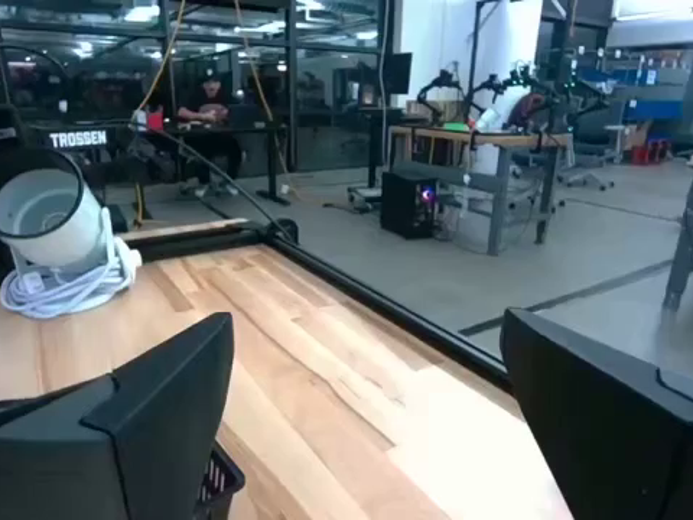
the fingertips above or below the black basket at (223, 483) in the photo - above
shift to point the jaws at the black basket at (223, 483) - left: 0.072 meters, down: 0.149 meters
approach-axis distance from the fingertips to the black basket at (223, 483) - 0.101 meters
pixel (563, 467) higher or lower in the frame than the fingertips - lower
